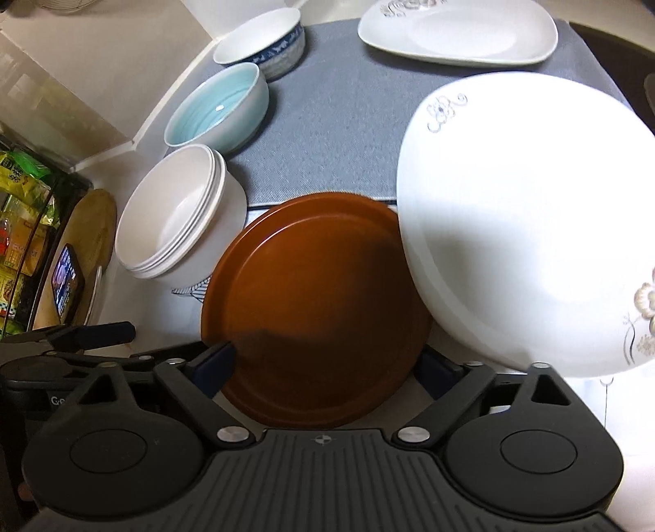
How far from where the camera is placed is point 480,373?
80mm

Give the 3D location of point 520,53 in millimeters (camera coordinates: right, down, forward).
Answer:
(181, -205, 184)

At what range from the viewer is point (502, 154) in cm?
16.6

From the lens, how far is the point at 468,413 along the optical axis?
0.214 feet

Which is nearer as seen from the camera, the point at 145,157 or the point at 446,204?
the point at 446,204

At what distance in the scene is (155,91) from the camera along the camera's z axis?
1.034 ft

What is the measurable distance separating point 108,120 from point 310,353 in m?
0.371

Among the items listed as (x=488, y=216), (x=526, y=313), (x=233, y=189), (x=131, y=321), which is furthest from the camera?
(x=131, y=321)

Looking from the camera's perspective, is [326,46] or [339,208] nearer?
[339,208]

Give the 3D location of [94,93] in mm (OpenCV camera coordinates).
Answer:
(-278, -218, 239)

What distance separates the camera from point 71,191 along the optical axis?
439 millimetres

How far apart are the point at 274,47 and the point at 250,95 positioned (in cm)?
8.6

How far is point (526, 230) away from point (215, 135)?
248mm

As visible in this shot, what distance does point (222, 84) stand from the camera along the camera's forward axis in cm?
28.2

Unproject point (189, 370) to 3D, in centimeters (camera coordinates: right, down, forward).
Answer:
(-4.6, 3.3, 9.4)

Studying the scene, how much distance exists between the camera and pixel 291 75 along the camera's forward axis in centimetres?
29.9

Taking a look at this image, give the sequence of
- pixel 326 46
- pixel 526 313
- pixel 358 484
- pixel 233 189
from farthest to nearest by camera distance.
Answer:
pixel 326 46, pixel 233 189, pixel 526 313, pixel 358 484

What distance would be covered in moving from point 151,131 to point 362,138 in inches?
11.11

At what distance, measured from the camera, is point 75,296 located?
30.1cm

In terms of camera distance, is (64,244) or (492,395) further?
(64,244)

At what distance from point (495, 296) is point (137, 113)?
1.412ft

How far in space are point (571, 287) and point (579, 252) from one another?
0.079 ft

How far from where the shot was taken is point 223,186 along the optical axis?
0.667ft
